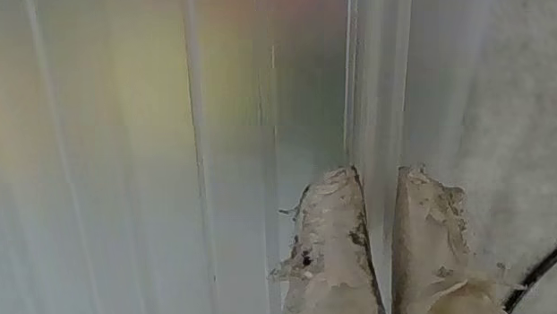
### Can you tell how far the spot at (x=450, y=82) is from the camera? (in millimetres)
286 millimetres

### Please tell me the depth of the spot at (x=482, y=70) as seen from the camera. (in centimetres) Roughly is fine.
29 centimetres

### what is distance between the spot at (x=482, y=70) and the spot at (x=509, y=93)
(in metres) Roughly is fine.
0.02 metres

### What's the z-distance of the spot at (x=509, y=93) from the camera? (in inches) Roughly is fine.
12 inches

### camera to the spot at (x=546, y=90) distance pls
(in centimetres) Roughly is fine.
30 centimetres

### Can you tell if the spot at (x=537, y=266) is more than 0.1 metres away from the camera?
yes

